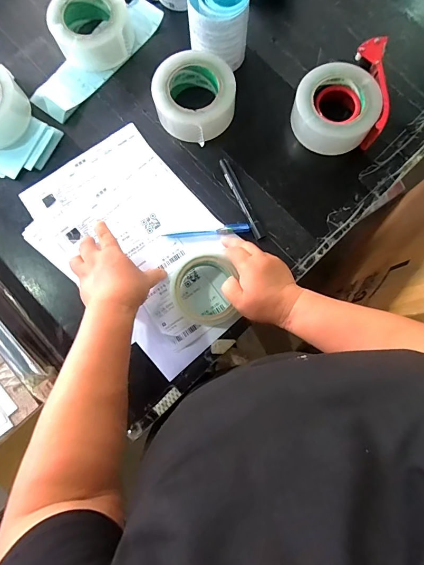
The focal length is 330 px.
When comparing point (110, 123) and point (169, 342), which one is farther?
point (110, 123)

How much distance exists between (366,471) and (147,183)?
1.524ft

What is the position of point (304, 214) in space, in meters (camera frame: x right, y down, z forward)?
(0.147, -0.109, 0.516)

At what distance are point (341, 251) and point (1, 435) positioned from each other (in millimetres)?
1552

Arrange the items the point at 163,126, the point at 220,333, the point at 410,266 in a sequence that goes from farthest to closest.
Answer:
the point at 410,266 → the point at 163,126 → the point at 220,333

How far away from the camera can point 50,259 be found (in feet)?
1.658

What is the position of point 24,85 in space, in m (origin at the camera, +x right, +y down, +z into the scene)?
(-0.320, -0.337, 0.558)

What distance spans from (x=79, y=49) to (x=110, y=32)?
0.060 metres

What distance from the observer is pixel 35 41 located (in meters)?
0.569

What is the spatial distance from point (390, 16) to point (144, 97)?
45.6 cm

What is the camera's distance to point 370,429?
0.666 feet

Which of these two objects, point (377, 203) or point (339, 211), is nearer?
point (339, 211)

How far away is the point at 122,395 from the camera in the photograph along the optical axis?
352 millimetres

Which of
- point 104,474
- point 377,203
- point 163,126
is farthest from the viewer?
point 377,203

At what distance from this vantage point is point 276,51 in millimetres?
552

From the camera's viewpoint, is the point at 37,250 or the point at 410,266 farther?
the point at 410,266

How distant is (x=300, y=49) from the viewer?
55.4 cm

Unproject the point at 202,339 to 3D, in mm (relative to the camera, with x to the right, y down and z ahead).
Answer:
(-14, 83, 482)

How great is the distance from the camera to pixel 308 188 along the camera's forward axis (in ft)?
1.704

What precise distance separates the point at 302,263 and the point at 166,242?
0.210 meters

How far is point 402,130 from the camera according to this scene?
0.529 metres

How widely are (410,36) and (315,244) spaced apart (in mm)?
425

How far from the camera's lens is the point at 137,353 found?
48.3 cm
